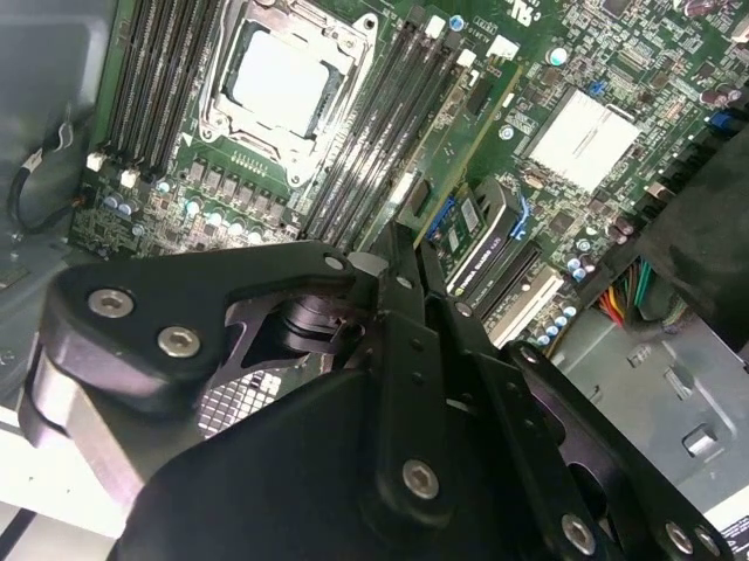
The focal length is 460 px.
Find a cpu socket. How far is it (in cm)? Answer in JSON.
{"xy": [289, 67], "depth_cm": 24.1}
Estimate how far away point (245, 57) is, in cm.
24.0
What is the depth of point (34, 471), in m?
0.47
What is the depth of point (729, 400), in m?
0.20
